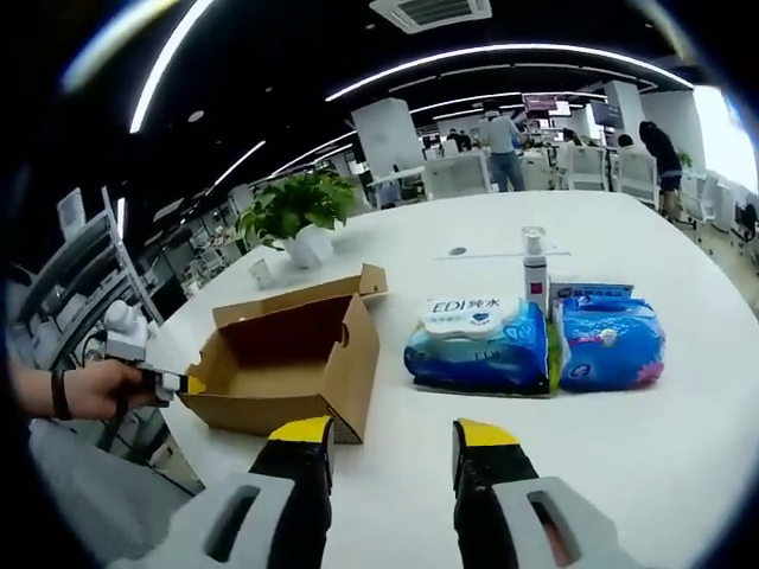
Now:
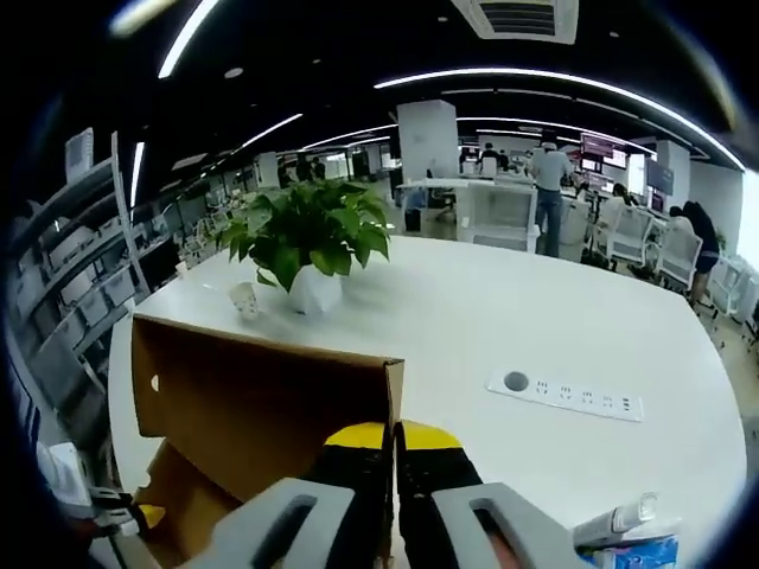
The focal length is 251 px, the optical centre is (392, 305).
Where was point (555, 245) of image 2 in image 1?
hidden
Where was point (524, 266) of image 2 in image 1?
[470, 202]
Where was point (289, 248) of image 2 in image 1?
[291, 213]
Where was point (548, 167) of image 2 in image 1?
[497, 133]
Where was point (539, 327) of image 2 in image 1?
[477, 227]
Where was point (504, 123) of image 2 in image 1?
[456, 105]
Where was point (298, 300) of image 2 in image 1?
[302, 258]
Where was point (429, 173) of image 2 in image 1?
[396, 168]
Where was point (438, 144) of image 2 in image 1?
[398, 139]
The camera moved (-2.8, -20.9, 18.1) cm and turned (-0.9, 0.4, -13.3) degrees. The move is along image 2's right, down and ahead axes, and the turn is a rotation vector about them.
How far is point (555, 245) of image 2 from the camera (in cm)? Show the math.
Match in image 1: hidden, so can't triangulate
Estimated depth ≈ 227.1 cm
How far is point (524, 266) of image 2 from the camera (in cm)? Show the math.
Match in image 1: (470, 202)
Lens distortion: too large to triangulate
Estimated depth ≈ 68.8 cm
